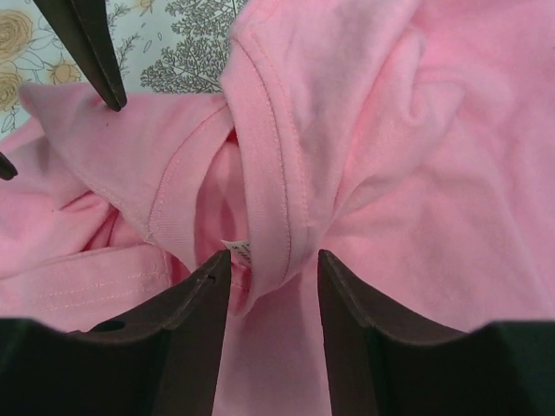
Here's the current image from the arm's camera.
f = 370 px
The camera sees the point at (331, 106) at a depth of 13.6 centimetres.
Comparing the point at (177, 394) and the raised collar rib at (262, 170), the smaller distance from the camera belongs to the point at (177, 394).
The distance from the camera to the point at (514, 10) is 18.7 centimetres.
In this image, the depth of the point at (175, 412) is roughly 7.0 centimetres.
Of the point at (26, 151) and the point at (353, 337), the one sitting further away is the point at (26, 151).
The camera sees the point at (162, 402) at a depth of 6.3 centimetres.
